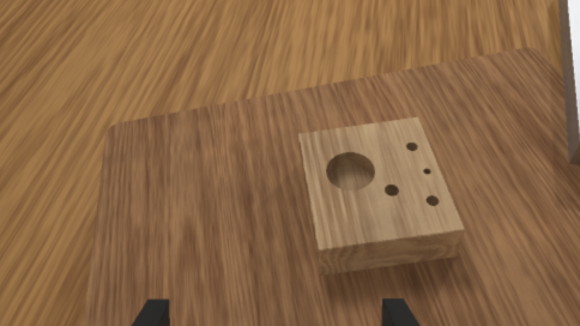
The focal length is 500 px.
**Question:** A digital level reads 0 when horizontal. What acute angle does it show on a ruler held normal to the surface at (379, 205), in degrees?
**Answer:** ~90 deg

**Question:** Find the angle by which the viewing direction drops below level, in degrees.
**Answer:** ~51 deg

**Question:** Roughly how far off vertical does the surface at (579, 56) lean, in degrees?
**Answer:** ~90 deg

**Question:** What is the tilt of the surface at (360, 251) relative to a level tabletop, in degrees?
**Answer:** ~89 deg

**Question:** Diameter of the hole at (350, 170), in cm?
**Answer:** ~3 centimeters

